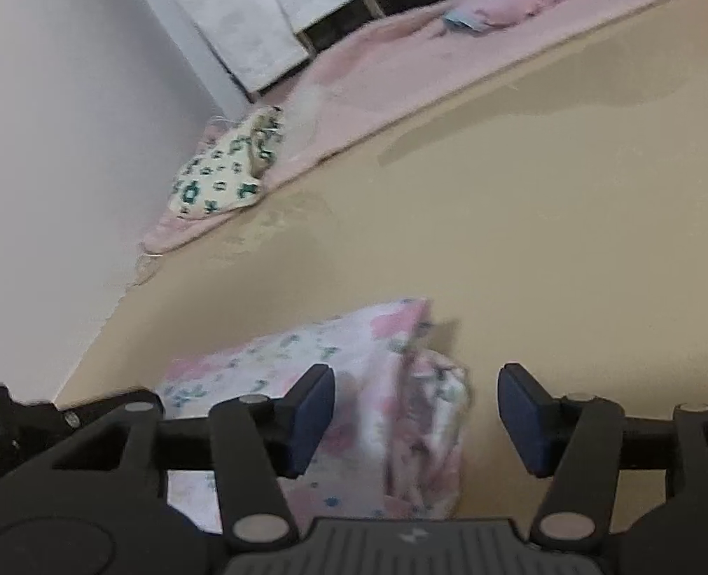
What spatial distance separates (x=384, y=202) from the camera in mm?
388

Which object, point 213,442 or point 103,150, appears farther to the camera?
point 103,150

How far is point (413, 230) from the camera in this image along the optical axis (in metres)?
0.328

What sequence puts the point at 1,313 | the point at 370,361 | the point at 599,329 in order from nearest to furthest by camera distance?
the point at 370,361
the point at 599,329
the point at 1,313

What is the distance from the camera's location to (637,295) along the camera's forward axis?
0.604 feet

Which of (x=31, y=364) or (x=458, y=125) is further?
(x=31, y=364)

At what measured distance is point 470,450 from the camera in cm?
16.7

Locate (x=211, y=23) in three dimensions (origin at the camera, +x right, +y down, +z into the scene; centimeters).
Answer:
(-23.5, -40.6, 72.6)

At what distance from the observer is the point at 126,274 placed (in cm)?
69.2

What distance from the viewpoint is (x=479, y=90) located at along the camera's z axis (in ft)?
1.511

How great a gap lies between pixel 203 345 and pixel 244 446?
0.327 metres

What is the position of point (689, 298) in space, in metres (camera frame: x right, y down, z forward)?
(0.124, 0.006, 0.167)

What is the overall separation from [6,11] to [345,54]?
1.813ft

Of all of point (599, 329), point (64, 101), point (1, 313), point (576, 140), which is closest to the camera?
point (599, 329)

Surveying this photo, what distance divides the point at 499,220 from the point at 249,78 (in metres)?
0.633

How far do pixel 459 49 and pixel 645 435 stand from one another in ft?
1.912

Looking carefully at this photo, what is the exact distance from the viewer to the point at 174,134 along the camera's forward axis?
2.865ft

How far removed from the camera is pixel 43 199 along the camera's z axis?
60.3cm

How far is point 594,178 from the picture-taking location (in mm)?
253

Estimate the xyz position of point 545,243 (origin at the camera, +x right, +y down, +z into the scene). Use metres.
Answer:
(0.092, -0.021, 0.241)

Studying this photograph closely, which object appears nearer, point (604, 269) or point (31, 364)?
point (604, 269)

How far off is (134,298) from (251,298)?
0.310 metres

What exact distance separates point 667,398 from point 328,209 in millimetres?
339
